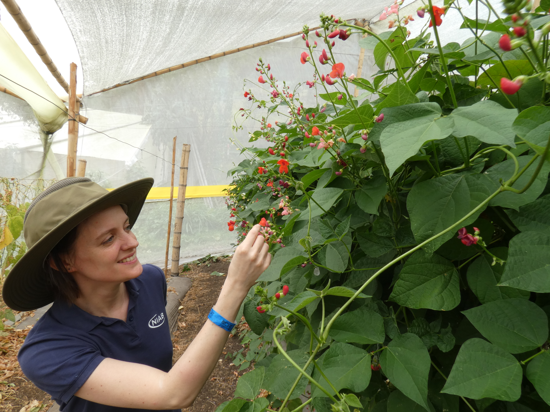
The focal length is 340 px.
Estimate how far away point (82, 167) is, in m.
3.943
